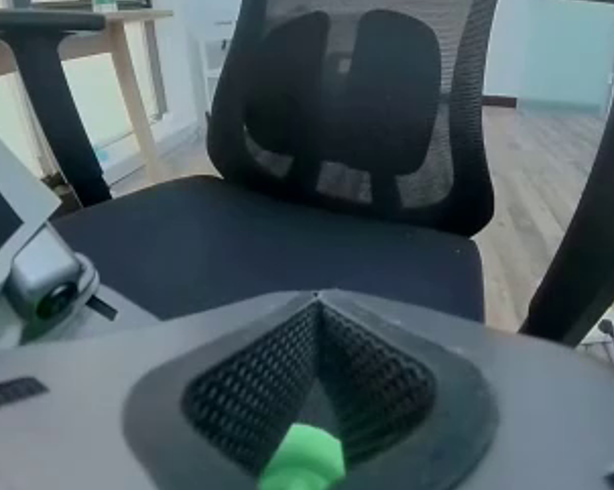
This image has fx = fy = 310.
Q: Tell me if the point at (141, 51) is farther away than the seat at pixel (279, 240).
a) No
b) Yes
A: b)
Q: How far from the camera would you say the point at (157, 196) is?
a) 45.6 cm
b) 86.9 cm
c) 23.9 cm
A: a)
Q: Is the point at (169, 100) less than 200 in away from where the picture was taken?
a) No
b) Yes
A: b)
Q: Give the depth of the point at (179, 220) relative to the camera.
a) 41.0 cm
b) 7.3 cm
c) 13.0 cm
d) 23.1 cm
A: a)
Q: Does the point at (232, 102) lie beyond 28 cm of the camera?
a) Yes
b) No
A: a)
